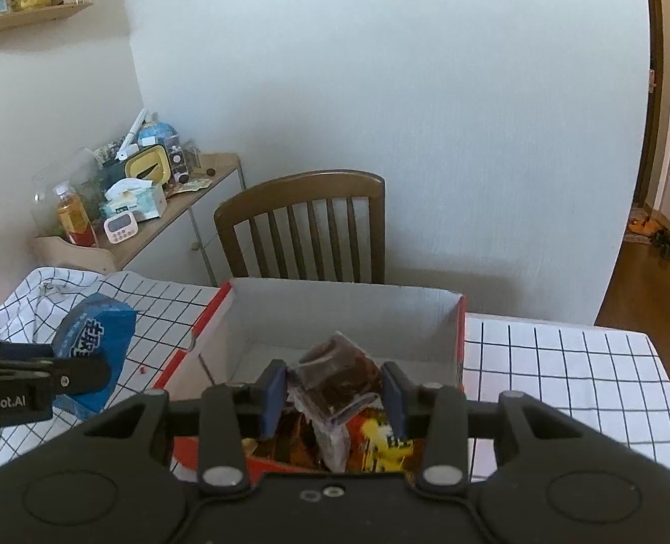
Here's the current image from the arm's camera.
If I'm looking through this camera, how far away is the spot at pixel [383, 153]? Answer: Looks like 41.2 inches.
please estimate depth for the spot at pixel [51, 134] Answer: 29.6 inches.
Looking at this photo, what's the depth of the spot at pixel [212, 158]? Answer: Approximately 45.2 inches.
